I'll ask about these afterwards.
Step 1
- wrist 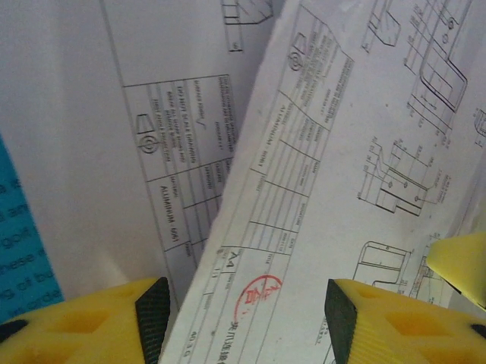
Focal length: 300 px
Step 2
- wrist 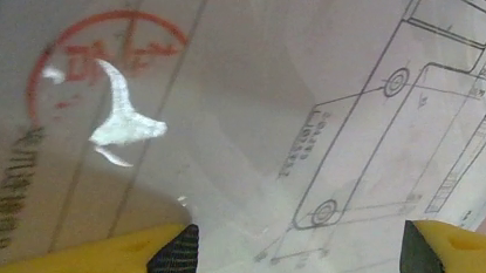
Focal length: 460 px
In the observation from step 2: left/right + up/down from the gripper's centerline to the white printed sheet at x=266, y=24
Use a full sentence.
Move 0.5 centimeters left and 4.1 centimeters up to align with the white printed sheet at x=266, y=24.
